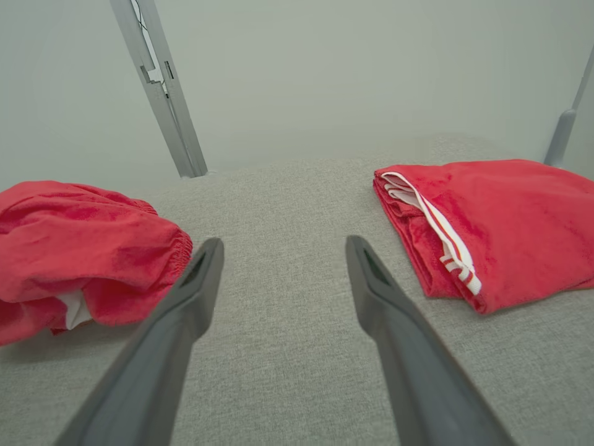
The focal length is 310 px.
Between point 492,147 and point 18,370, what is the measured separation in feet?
1.95

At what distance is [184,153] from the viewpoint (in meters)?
0.74

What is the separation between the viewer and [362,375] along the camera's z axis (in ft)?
0.67

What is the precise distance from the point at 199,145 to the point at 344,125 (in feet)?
1.18

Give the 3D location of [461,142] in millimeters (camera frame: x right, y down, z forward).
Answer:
(244, -120, 472)

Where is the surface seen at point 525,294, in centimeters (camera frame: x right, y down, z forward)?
(16.0, 5.0, 22.4)

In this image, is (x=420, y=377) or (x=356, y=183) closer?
(x=420, y=377)

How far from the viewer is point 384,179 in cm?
34.3

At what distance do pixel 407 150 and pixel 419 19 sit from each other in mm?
386

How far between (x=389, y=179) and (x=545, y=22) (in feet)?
2.31

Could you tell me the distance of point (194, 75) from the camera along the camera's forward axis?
64.3 centimetres

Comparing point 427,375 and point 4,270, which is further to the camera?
point 4,270

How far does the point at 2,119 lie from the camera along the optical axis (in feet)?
2.05

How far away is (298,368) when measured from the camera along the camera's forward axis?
208 millimetres

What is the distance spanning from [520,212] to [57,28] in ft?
2.68

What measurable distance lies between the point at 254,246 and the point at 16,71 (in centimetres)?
70.6

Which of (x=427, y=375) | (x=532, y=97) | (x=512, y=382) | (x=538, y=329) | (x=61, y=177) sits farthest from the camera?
(x=532, y=97)

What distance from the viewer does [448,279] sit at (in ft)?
0.79

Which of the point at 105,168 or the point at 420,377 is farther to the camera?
the point at 105,168

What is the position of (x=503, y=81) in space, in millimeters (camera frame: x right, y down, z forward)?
(490, -337, 752)

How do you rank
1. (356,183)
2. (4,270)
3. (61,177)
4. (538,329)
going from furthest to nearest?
(61,177) → (356,183) → (538,329) → (4,270)

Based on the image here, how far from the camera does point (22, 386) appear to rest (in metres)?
0.21

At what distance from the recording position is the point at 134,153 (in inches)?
28.31
